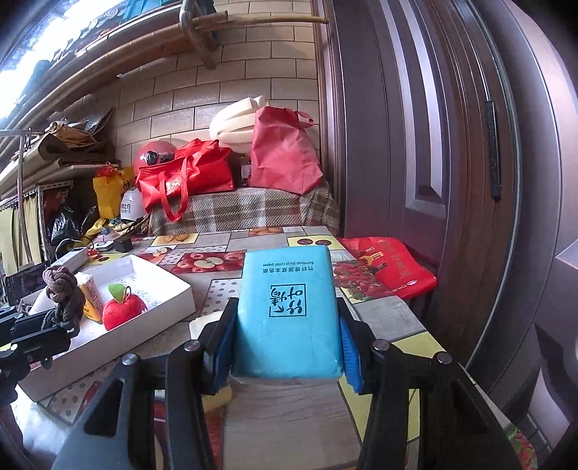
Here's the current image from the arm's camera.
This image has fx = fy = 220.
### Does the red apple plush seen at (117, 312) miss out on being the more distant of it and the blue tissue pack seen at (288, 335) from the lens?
no

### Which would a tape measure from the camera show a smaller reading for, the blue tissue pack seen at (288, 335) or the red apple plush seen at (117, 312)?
the blue tissue pack

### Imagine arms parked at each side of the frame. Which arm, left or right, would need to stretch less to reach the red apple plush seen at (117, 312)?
left

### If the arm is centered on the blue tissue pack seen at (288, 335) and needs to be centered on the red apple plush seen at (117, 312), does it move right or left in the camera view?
left

